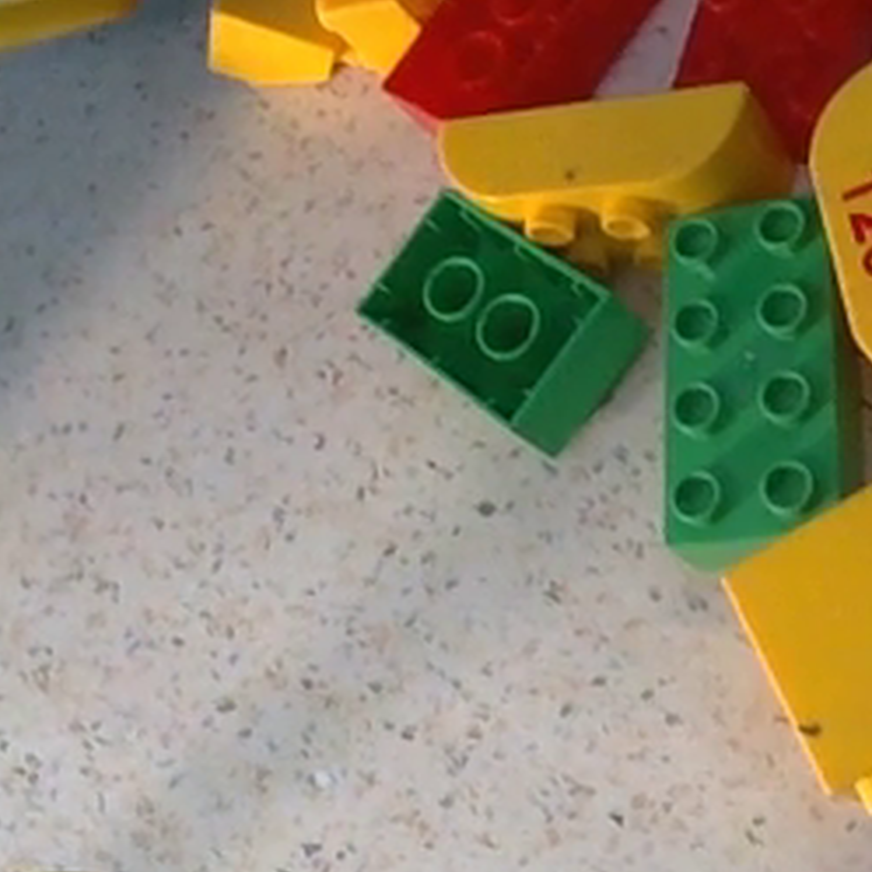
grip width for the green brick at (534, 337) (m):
0.03
